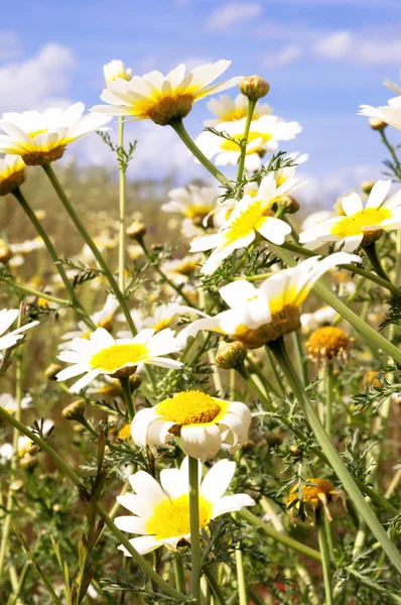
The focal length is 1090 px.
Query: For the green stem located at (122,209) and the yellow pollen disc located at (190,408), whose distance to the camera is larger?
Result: The green stem.
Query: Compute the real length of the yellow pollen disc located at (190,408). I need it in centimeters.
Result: It comes to about 1.7 cm.
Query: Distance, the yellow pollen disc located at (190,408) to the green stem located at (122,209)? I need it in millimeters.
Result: Just about 191 mm.
